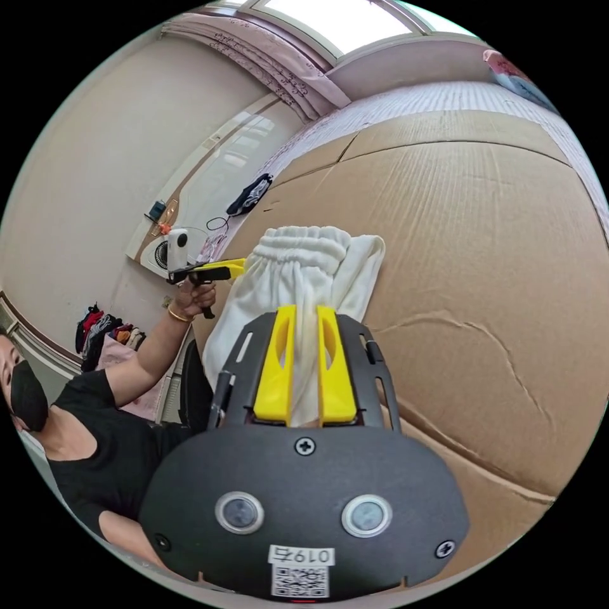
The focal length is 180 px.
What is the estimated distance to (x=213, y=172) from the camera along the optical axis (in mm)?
2161

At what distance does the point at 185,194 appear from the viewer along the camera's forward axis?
6.746 feet

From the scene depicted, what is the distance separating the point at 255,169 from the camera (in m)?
2.442

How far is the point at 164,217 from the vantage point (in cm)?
200.5

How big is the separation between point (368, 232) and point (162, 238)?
3.119 m

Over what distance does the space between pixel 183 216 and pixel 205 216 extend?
361 mm

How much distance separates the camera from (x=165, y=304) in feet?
9.058

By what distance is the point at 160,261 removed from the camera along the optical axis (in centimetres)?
174.2

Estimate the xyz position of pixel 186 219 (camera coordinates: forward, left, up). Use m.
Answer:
(2.172, 1.871, 1.516)

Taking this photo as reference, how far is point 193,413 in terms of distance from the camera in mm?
1069

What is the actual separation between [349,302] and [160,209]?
3283 mm

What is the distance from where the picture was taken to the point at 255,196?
159.3cm

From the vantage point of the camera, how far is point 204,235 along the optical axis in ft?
7.814

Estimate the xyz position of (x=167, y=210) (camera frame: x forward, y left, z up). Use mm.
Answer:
(1997, 2172, 1663)

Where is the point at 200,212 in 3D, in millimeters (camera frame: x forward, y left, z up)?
(2251, 1659, 1646)
